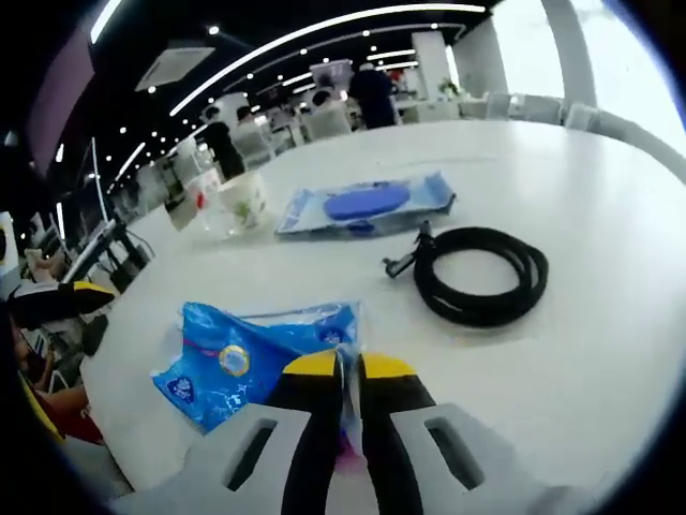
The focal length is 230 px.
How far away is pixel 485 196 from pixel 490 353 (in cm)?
20.2

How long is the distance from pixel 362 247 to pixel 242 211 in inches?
6.89

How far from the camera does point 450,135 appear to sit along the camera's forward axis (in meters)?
0.535

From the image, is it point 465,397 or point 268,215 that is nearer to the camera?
point 465,397

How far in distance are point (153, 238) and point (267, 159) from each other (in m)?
1.650

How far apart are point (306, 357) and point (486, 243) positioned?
166mm

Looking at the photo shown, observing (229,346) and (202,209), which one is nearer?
(229,346)

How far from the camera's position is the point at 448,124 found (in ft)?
2.291

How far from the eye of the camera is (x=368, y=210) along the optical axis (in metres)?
0.248

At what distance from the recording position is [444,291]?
13.3 centimetres

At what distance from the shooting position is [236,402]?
0.094 metres

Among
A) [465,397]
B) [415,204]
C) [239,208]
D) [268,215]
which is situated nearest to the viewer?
[465,397]

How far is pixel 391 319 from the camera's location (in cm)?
14.5

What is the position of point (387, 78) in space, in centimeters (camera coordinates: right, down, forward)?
(42.1, -188.1, 191.5)

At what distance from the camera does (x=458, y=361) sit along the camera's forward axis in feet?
0.351

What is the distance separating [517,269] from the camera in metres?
0.141

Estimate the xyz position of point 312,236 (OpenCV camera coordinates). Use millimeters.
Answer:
(-41, -18, 258)

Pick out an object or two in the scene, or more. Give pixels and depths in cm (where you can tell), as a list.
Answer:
- round white table (600, 354)
- paper cup (242, 200): 27.0 cm
- round blue disc (367, 203): 26.5 cm
- crumpled blue packet (247, 358): 11.4 cm
- coiled black cable (480, 275)
